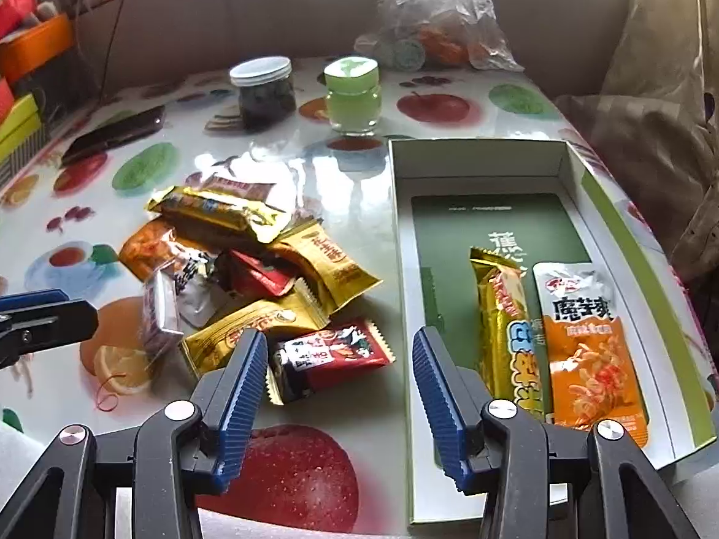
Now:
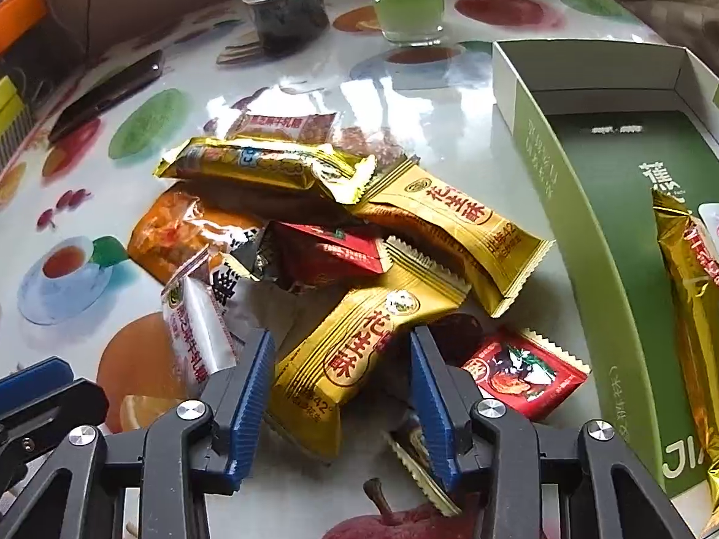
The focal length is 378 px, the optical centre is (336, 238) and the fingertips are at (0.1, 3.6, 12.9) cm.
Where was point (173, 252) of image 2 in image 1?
[151, 259]
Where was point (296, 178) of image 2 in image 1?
[237, 223]
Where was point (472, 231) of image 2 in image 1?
[326, 265]
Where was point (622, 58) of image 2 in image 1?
[506, 153]
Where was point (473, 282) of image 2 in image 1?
[321, 298]
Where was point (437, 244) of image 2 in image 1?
[307, 271]
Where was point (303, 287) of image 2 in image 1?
[237, 294]
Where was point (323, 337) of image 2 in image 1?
[231, 320]
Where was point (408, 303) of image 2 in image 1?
[288, 317]
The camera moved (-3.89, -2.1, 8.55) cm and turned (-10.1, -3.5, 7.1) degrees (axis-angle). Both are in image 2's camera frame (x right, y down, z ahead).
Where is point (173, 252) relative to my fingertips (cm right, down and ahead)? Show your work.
Same point in image 1: (151, 259)
Lens distortion: too large to triangulate
Estimated depth ≈ 17.4 cm
Right of the camera ≈ -8.0 cm
Down from the camera ≈ 0.7 cm
Offset = (right, down, depth) − fingertips = (-8.0, 0.7, 17.4) − (0.1, 3.6, 12.9) = (-8.1, -2.9, 4.5) cm
Would the fingertips close on that exact spot? no
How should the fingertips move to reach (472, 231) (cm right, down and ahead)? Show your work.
Same point in image 1: (326, 265)
Lens distortion: small
Corrected for the turn = (326, 265) rotated by (10.1, 3.5, -7.1) degrees = (348, 198)
Shift in x = 348 − 472 = -124 px
Pixels from centre = 348 − 336 = 12 px
Depth = (focal length × move right − pixels from centre × move ahead) / shift = (378 × (-3.89) − 12 × 8.55) / (-124) = (-1470.42 − 102.6) / (-124) = -1573.02 / (-124) = 12.7 cm
Right of the camera ≈ 4.8 cm
Down from the camera ≈ -0.3 cm
Offset = (right, down, depth) − fingertips = (4.8, -0.3, 12.7) − (0.1, 3.6, 12.9) = (4.7, -3.9, -0.2) cm
Would the fingertips close on that exact spot? no
